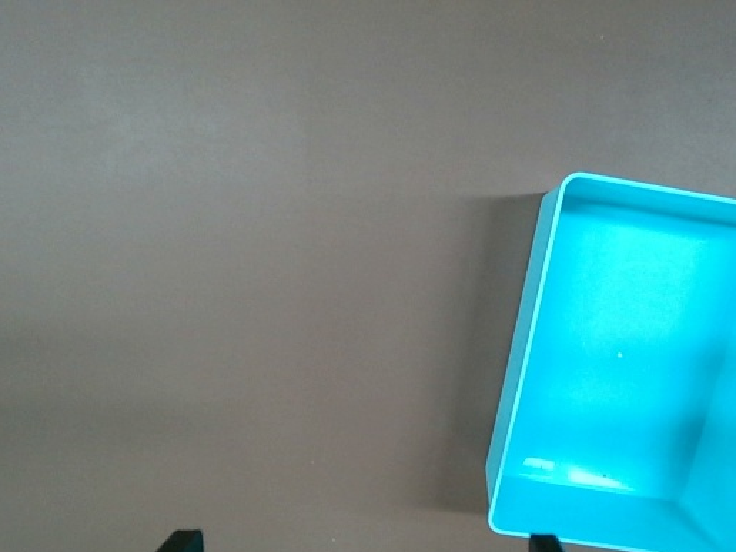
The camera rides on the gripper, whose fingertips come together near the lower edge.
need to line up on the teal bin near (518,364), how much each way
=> right by 11 centimetres / up by 1 centimetre
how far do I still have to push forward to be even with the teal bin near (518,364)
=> ~30 centimetres
